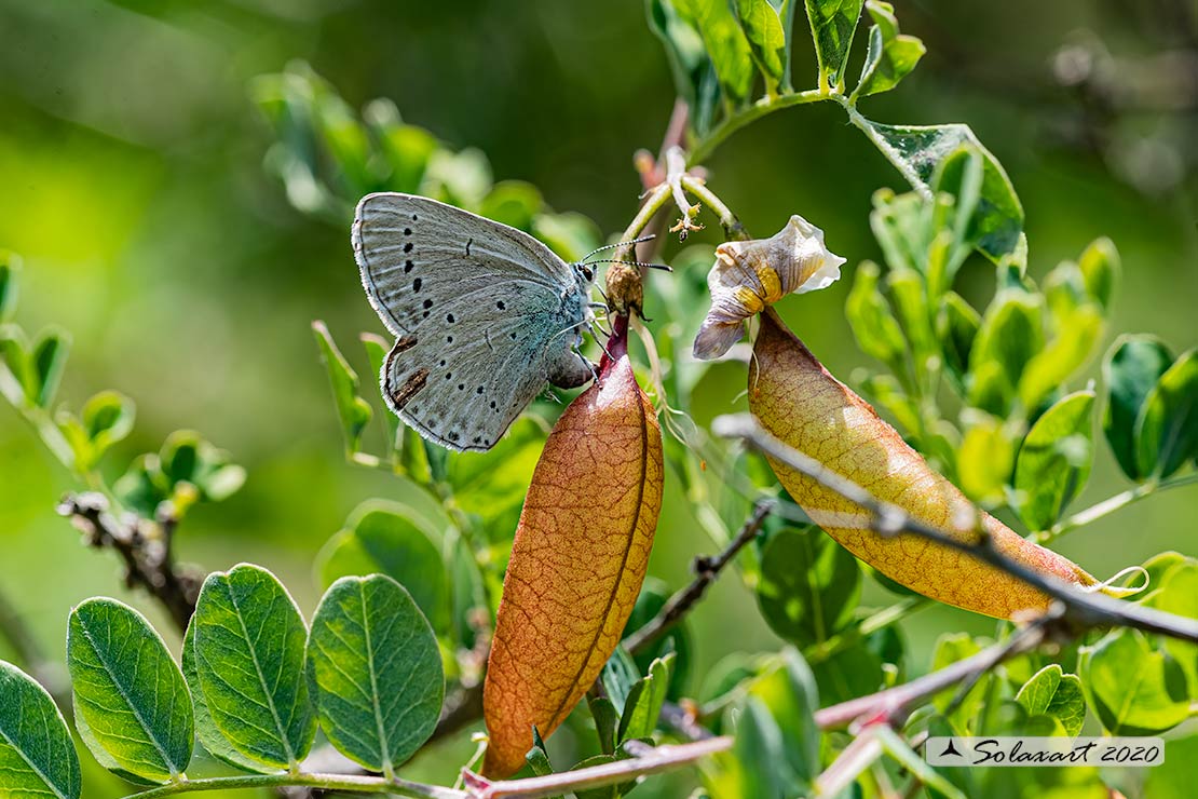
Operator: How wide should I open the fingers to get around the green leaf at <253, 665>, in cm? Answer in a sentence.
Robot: In reality, the green leaf at <253, 665> is 1.0 cm wide.
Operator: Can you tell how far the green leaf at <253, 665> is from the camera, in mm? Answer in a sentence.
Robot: From where the picture was taken, the green leaf at <253, 665> is about 161 mm away.
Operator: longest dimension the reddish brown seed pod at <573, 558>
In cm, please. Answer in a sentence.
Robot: Along its longest axis, the reddish brown seed pod at <573, 558> measures 4.1 cm.
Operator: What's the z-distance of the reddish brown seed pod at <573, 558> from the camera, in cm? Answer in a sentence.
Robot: The camera sees the reddish brown seed pod at <573, 558> at a depth of 15.7 cm.
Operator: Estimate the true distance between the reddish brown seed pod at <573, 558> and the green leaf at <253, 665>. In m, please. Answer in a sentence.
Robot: Measured in 3D, the distance from the reddish brown seed pod at <573, 558> to the green leaf at <253, 665> is 0.030 m.
